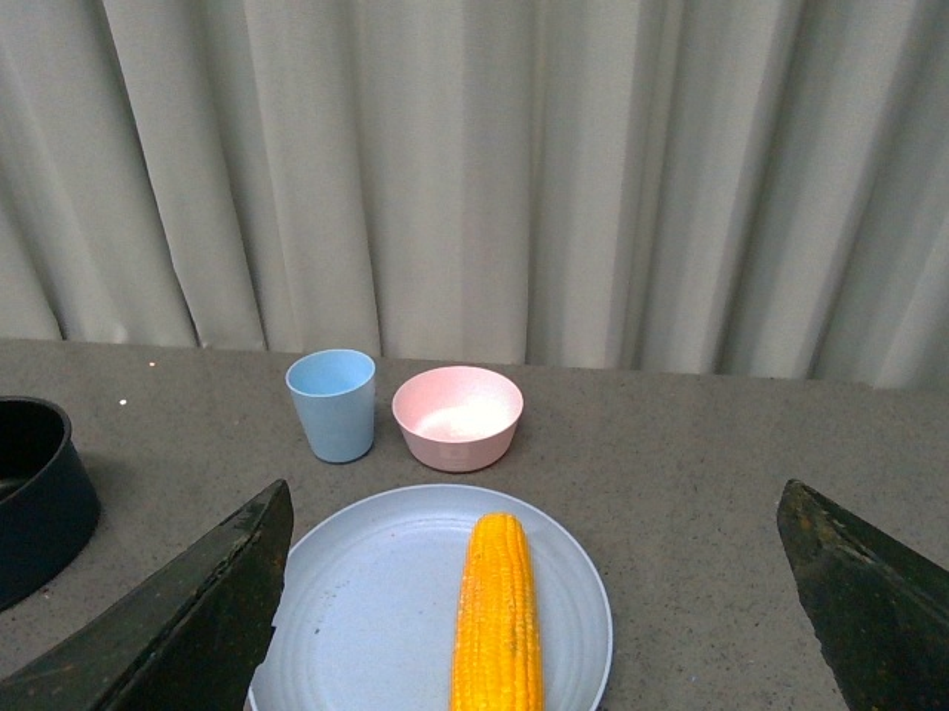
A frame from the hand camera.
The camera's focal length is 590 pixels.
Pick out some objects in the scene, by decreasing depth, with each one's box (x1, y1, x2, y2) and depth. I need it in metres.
pink bowl: [393, 366, 523, 473]; 0.588 m
white curtain: [0, 0, 949, 388]; 0.568 m
light blue cup: [286, 350, 375, 464]; 0.553 m
black pot: [0, 397, 101, 610]; 0.417 m
white plate: [249, 484, 612, 711]; 0.395 m
yellow corn cob: [451, 513, 544, 711]; 0.320 m

